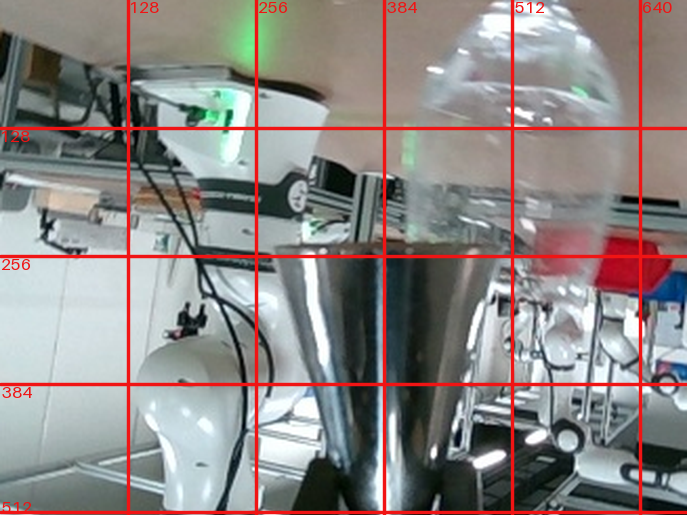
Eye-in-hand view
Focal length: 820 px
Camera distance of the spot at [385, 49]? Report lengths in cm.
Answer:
about 71.3 cm
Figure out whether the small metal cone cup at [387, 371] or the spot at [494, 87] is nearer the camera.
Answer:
the small metal cone cup at [387, 371]
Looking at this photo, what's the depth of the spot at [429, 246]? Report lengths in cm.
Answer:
about 12.7 cm
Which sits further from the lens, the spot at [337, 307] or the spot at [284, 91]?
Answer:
the spot at [284, 91]
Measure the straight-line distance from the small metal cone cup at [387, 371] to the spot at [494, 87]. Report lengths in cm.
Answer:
about 16.9 cm
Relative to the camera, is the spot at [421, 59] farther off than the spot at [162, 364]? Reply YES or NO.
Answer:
NO
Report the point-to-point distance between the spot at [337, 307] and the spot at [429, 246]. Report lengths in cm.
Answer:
about 1.8 cm
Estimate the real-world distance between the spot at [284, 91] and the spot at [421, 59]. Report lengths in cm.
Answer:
about 23.1 cm
